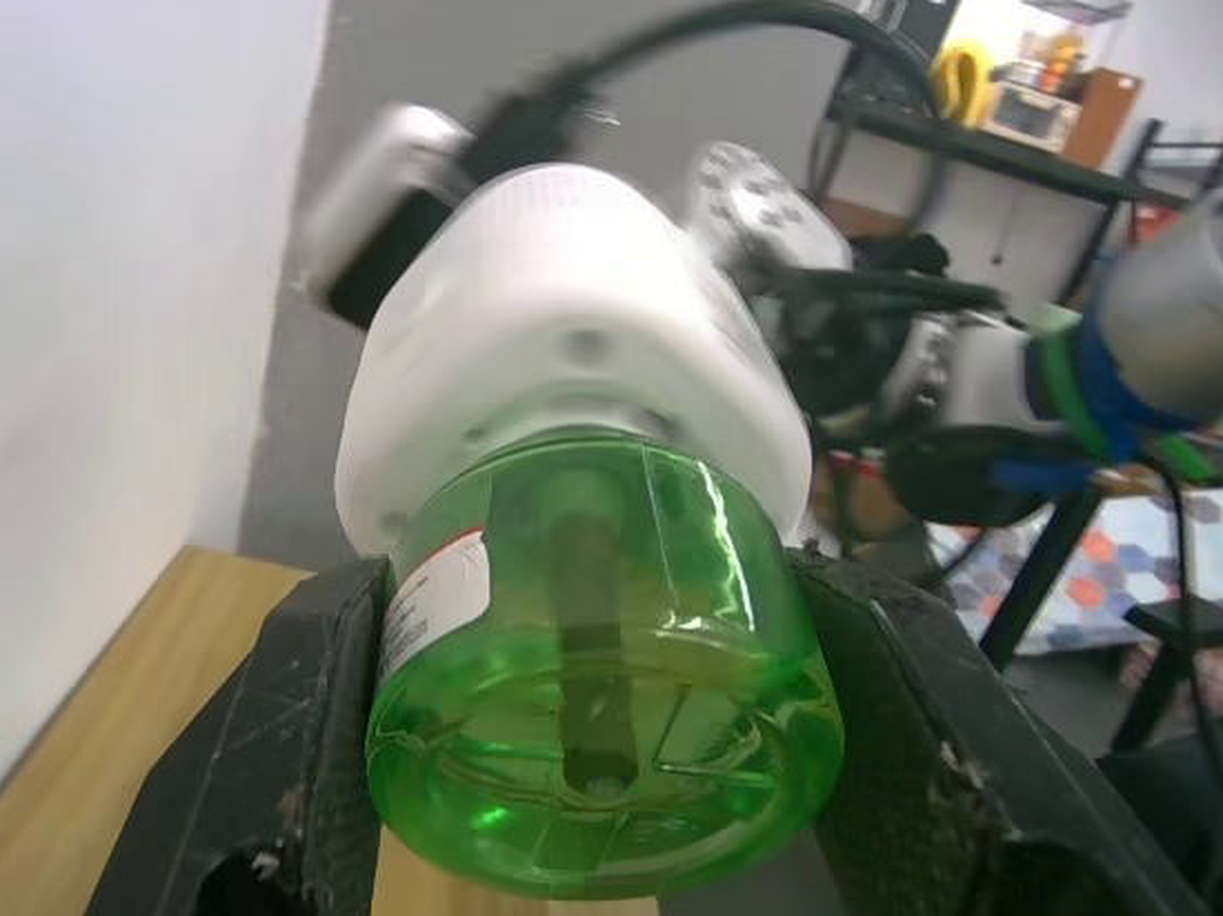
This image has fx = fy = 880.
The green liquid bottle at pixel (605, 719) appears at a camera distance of 7.0 centimetres.
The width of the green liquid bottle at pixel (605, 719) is 3.6 centimetres.
